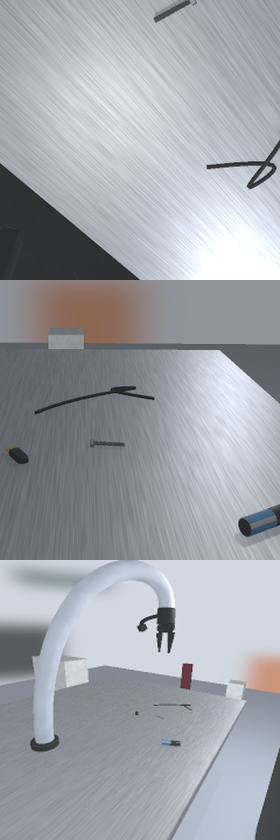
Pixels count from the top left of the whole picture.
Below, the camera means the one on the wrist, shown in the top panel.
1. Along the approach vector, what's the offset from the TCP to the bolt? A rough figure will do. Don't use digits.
Eleven inches
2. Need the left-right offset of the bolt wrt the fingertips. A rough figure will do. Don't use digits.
Right one inch
